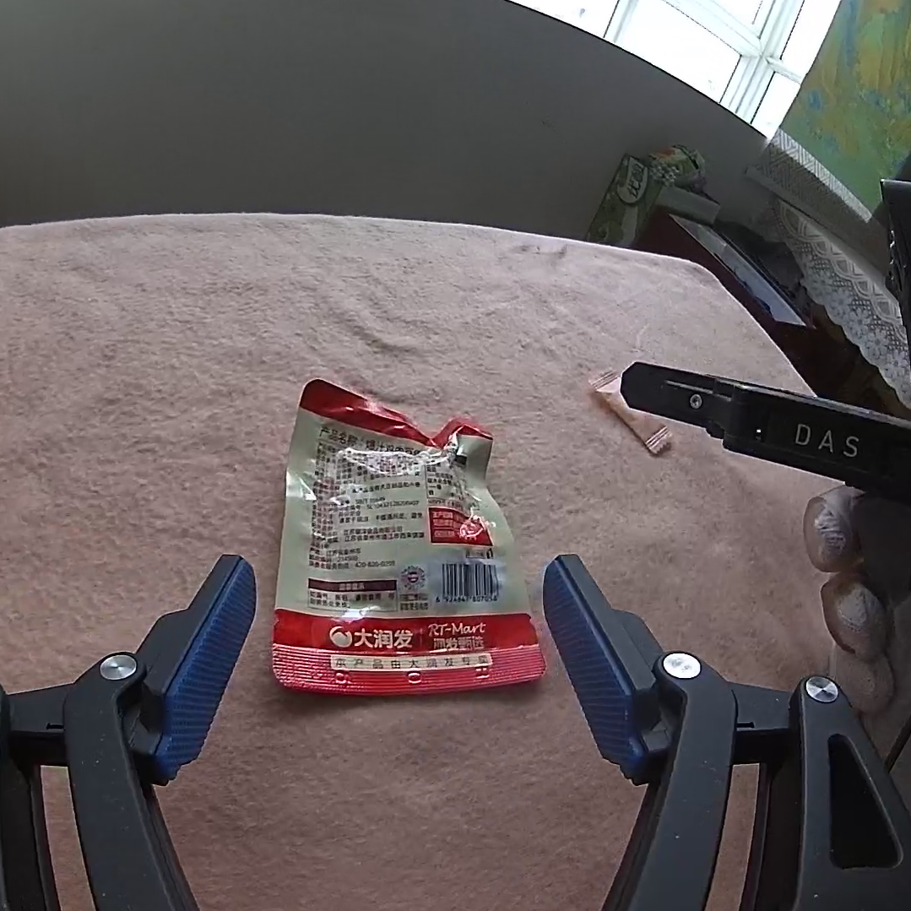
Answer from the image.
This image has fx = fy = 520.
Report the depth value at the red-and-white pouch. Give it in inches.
5.6 inches from the camera.

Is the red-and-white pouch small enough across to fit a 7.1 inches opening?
Yes.

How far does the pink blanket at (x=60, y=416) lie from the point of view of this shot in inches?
6.1 inches.

